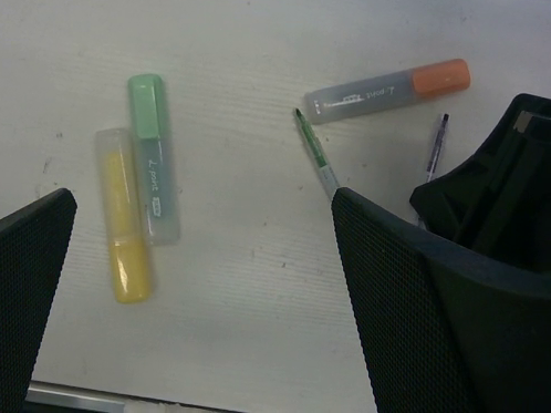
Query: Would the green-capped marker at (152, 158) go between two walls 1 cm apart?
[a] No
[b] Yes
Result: a
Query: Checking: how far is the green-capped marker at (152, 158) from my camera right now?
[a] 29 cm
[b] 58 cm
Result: a
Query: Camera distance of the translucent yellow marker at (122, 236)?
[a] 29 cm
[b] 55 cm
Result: a
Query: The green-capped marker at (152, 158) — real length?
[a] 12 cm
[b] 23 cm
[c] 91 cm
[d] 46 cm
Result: a
